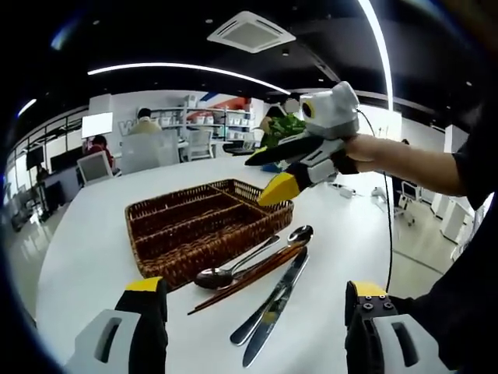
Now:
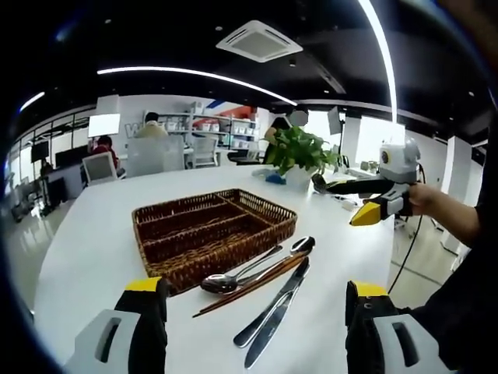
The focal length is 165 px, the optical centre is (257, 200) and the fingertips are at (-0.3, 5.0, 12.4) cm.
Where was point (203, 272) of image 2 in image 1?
[196, 267]
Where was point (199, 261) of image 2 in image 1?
[192, 255]
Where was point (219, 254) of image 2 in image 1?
[213, 247]
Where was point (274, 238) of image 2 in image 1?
[270, 227]
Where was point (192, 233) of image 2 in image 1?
[185, 226]
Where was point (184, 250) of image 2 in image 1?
[178, 244]
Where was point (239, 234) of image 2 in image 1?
[234, 226]
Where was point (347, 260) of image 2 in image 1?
[346, 249]
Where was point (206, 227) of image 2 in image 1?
[200, 219]
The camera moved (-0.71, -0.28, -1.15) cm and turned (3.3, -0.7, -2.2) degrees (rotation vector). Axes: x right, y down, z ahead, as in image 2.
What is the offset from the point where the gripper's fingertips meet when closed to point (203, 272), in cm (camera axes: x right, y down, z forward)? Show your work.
Match in image 1: (196, 267)
Lens distortion: too large to triangulate
Depth by eye ≈ 21.2 cm
Right of the camera ≈ -7.9 cm
Down from the camera ≈ 10.4 cm
From the fingertips = (right, down, depth) - fingertips = (-7.9, 10.4, 21.2) - (-0.3, 5.0, 12.4) = (-7.6, 5.4, 8.8) cm
Between the fingers? no
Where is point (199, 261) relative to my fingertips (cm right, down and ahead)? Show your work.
Match in image 1: (192, 255)
Lens distortion: small
With the camera's turn undone = (192, 255) rotated by (-3.3, 0.7, 2.2) degrees = (191, 263)
Disparity in x = 191 - 199 = -8 px, too small to triangulate
Depth by eye ≈ 20.1 cm
Right of the camera ≈ -7.8 cm
Down from the camera ≈ 8.2 cm
From the fingertips = (right, down, depth) - fingertips = (-7.8, 8.2, 20.1) - (-0.3, 5.0, 12.4) = (-7.5, 3.2, 7.7) cm
Between the fingers? no
